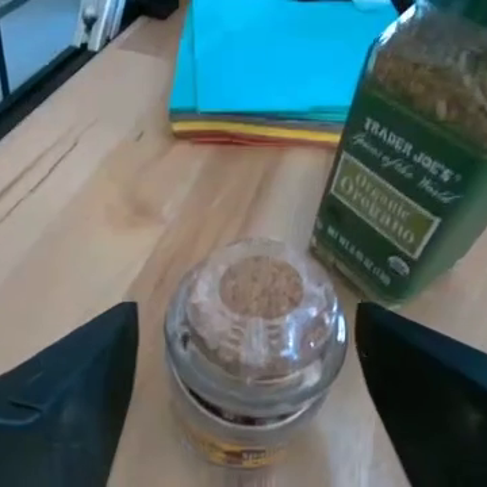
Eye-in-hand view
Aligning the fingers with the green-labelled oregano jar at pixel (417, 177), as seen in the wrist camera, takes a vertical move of 3.2 cm up.
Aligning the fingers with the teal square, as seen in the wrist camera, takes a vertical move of 6.5 cm up.
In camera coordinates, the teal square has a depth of 22.9 cm.
